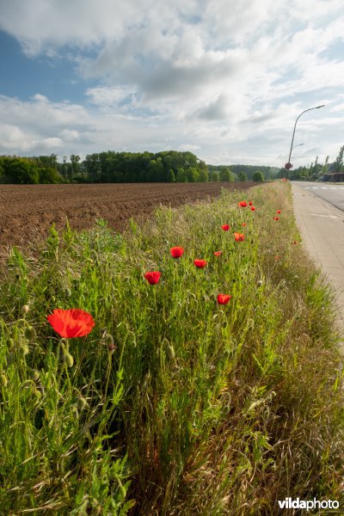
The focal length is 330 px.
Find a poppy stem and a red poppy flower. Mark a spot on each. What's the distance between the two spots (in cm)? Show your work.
Poppy stem: at (107, 379), depth ≈ 54.6 cm
Red poppy flower: at (71, 322), depth ≈ 53.5 cm
Offset in the image plane ≈ 11.0 cm
Depth offset = 54.6 − 53.5 = 1.1 cm
Distance = √(offset in the image plane² + depth offset²) = √(11.0² + 1.1²) = 11.1 cm
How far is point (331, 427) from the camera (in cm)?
80.9
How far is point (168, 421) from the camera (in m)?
0.672
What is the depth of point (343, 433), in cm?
79.3
